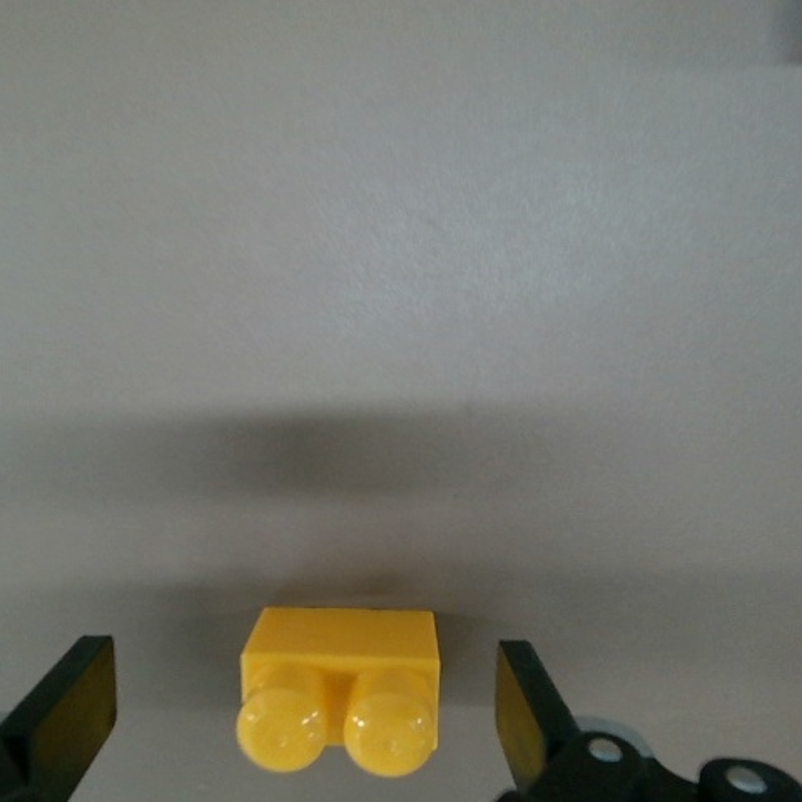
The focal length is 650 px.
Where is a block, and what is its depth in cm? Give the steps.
Position in the image: (331, 675)
Endpoints: (240, 688), (439, 694)
Span in pixels = √((439 - 240)² + (694 - 688)²) = 199 px
Real span ≈ 6.1 cm
Depth = focal length × real span / span in pixels = 650 × 6.1 / 199 = 19.9 cm
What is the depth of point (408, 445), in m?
0.228
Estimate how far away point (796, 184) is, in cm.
21.2
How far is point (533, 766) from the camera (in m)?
0.118
